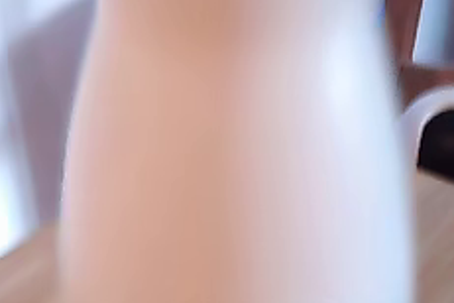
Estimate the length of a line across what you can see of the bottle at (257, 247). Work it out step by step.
Real size ≈ 6.3 cm
Edge pixels: (59, 247), (411, 247)
Size in the image = 411 − 59 = 352 px
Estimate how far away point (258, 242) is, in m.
0.137
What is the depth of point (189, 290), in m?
0.140
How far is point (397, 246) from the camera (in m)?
0.159
